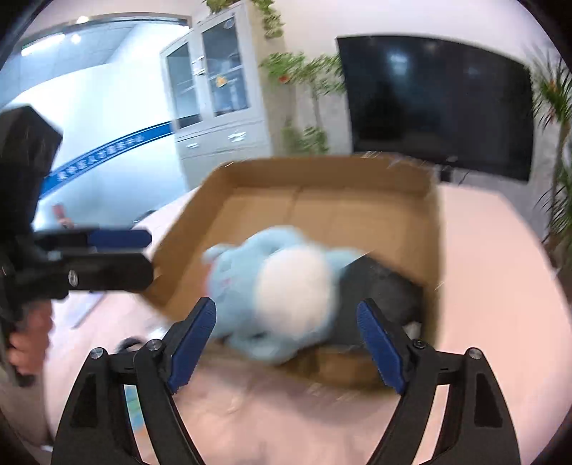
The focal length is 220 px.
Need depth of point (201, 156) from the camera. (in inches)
I'd estimate 55 in.
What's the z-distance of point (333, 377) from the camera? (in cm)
Close to 22 cm.
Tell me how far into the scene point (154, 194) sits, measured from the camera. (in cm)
It's roughly 144 cm from the lens.
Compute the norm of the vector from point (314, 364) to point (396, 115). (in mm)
It comes to 1095 mm.
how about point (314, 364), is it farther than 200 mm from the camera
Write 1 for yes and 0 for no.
1
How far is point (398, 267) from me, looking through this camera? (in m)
About 0.29 m.
